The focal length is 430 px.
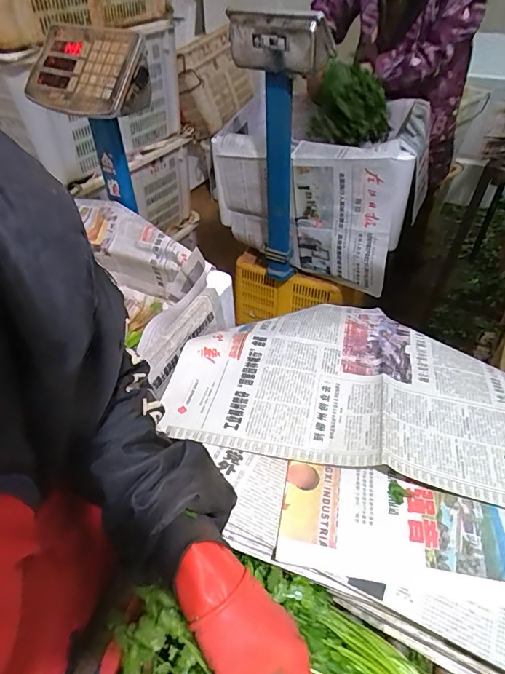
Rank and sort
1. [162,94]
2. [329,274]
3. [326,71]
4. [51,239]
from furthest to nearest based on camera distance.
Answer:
[162,94]
[329,274]
[326,71]
[51,239]

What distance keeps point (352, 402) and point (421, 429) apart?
0.083 m

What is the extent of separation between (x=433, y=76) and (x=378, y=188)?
38.0cm

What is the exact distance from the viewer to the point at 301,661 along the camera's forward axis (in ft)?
0.955

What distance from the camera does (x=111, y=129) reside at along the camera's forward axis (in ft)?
2.684

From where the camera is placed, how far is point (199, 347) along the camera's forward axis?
1.995 ft

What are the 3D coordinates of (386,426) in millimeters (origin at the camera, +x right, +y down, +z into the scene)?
(149, 100, 477)

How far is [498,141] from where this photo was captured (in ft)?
3.435

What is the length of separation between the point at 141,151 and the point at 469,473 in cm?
141.0

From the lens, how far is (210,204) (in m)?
2.585

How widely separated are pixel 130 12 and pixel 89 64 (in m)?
0.796

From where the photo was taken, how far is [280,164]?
1191 millimetres

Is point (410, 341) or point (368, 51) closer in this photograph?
point (410, 341)

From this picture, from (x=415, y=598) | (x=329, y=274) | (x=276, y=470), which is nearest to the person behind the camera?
(x=415, y=598)

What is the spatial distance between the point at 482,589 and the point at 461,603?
0.077ft

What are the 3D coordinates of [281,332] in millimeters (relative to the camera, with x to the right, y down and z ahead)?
(43, -6, 636)

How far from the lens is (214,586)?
0.291 metres

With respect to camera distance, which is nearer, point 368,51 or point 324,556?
point 324,556

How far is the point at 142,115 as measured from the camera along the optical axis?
144.3 centimetres

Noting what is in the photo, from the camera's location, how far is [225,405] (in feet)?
1.754

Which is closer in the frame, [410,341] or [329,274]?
[410,341]

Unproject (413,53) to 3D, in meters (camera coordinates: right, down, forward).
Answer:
(0.435, -0.764, 1.152)

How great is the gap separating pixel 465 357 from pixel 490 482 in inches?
8.13
